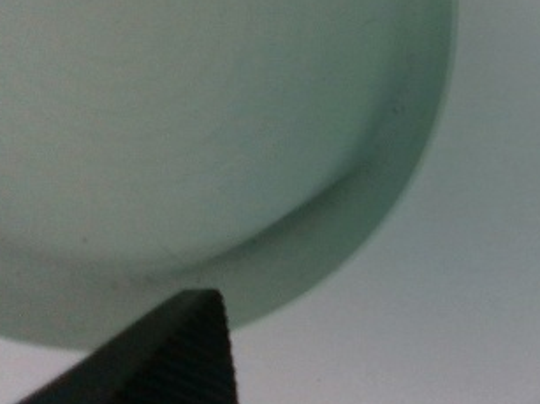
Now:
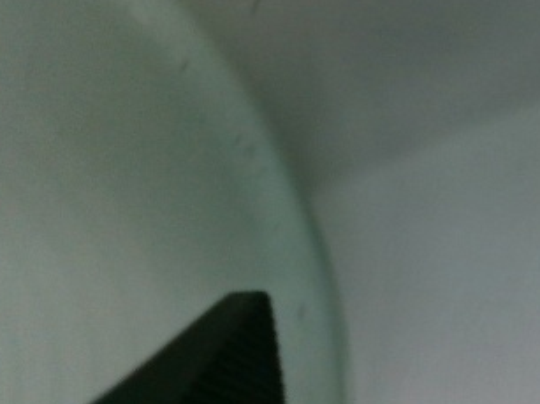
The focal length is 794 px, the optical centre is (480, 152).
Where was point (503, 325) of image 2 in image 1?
out of view
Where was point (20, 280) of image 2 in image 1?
out of view
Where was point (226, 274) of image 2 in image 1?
out of view
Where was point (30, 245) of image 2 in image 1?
out of view
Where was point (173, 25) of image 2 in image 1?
out of view
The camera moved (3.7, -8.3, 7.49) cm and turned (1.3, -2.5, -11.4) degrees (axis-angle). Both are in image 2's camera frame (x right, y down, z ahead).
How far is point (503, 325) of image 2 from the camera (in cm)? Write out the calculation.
Same point in image 1: out of view, so can't triangulate
Estimated depth: about 16.9 cm
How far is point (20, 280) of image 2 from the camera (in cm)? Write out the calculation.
Same point in image 1: out of view, so can't triangulate
Estimated depth: about 16.7 cm
